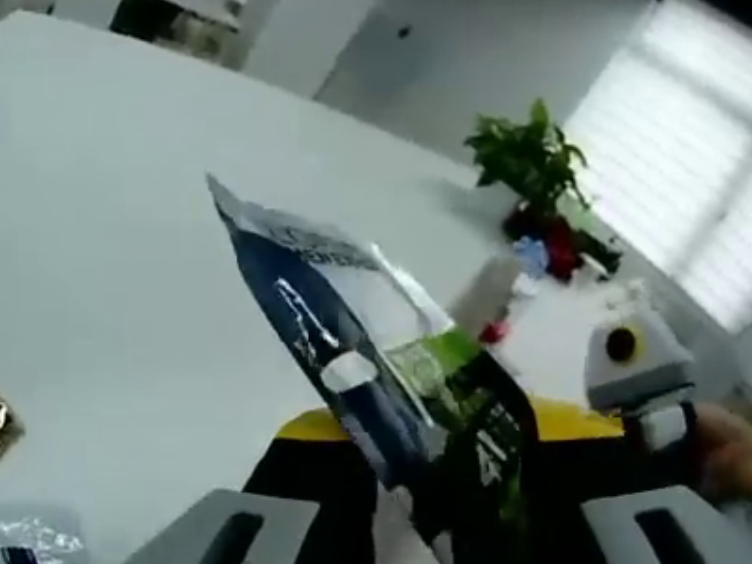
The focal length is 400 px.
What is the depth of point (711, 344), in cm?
152.7
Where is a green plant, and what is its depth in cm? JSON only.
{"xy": [531, 156], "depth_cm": 110.0}
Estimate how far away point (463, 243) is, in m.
0.855
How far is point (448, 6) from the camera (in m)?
2.912
